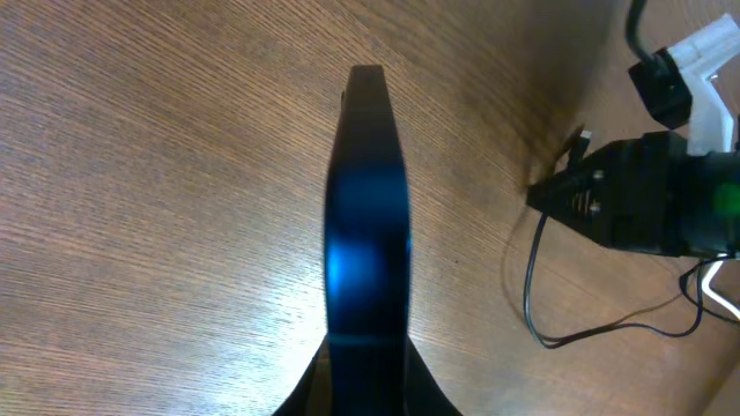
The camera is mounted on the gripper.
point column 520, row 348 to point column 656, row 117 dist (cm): 24
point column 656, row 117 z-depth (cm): 23
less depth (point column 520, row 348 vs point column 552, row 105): point column 552, row 105
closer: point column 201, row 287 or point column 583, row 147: point column 201, row 287
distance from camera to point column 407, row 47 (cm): 22
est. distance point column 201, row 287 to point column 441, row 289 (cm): 17
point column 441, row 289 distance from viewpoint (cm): 30
